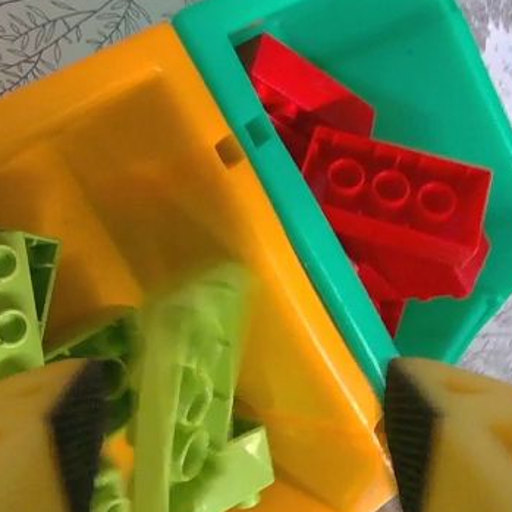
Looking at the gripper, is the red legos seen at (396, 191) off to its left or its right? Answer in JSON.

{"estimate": "right"}

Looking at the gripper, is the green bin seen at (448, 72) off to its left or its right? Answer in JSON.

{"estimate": "right"}

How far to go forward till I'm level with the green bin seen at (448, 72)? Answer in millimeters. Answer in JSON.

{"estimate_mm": 143}

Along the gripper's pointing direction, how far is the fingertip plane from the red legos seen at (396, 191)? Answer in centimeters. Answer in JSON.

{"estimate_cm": 11.0}

